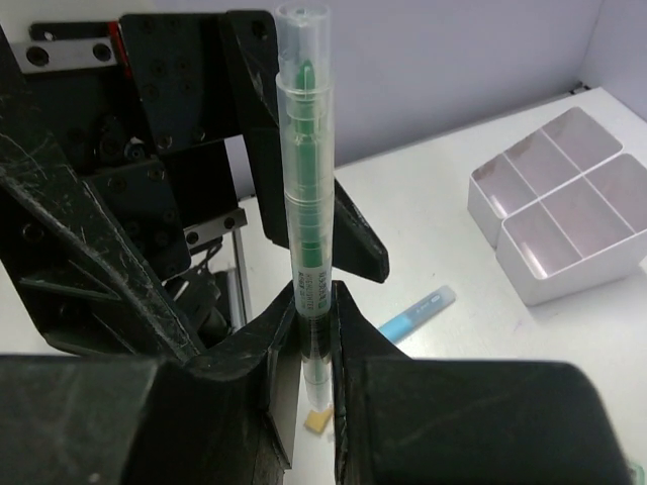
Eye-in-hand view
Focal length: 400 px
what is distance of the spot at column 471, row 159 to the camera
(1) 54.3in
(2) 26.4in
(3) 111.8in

(2)

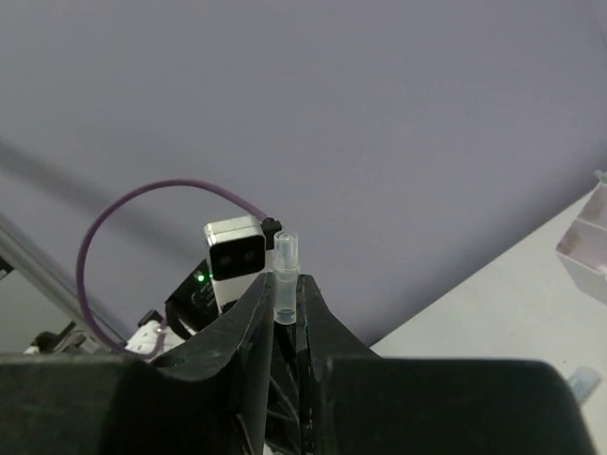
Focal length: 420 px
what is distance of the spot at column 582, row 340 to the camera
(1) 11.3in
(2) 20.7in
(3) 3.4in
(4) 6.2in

(2)

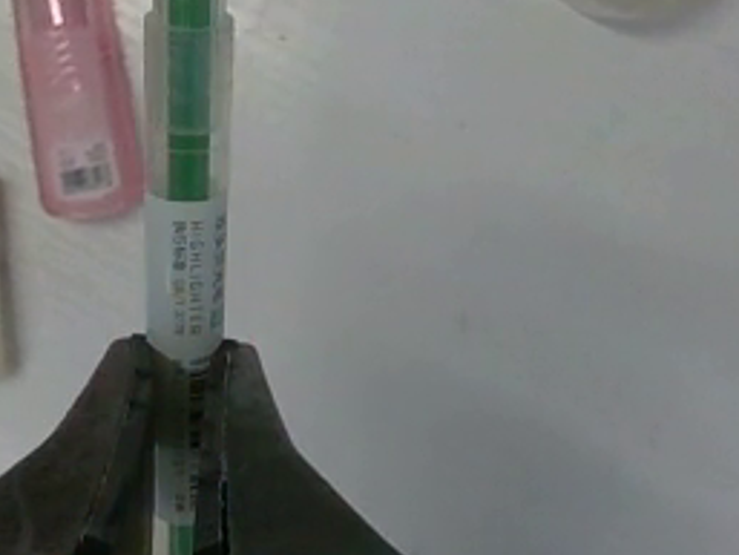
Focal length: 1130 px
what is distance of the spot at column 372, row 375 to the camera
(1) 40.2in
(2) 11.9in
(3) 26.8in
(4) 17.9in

(2)

